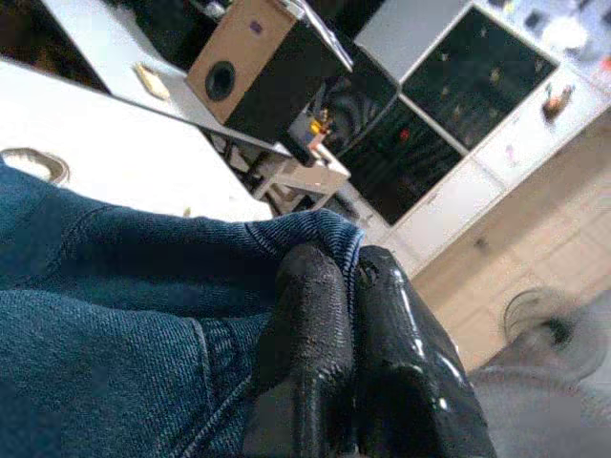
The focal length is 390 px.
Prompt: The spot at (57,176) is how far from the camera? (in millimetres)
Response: 393 millimetres

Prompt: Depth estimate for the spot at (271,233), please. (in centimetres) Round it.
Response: 10 centimetres

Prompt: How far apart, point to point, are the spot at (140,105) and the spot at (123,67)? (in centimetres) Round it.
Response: 15 centimetres

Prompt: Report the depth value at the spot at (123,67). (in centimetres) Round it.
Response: 88 centimetres

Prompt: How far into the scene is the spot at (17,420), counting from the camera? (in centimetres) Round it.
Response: 8 centimetres

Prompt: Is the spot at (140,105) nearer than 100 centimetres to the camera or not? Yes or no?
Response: yes

